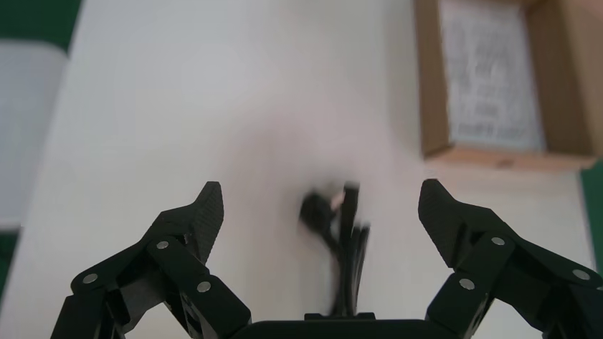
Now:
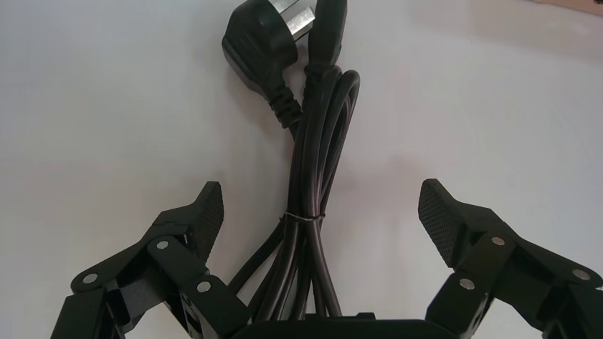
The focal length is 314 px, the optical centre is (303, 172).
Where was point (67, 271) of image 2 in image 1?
out of view
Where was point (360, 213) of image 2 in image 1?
[382, 310]
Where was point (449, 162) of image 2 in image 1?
[433, 272]
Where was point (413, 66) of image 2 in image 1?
[402, 216]
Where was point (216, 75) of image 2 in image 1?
[294, 235]
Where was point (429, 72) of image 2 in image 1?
[412, 218]
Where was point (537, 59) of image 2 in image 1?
[478, 201]
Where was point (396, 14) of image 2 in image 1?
[389, 188]
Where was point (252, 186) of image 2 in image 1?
[317, 298]
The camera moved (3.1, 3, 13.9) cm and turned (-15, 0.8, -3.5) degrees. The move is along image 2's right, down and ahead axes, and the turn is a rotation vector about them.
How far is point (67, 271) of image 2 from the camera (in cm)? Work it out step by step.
In image 1: out of view, so can't triangulate
Depth by eye ≈ 14.9 cm
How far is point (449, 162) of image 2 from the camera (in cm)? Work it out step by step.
In image 1: (433, 272)
Lens distortion: small
Without the rotation = (433, 272) rotated by (15, -0.8, 3.5) degrees = (418, 193)
Parallax in x = 418 − 449 = -31 px
Pixels from centre = 418 − 303 = 115 px
Depth = (focal length × move right − pixels from centre × move ahead) ÷ parallax = (314 × 3.1 − 115 × 13.9) ÷ (-31) = (973.4 − 1598.5) ÷ (-31) = -625.1 ÷ (-31) = 20.2 cm
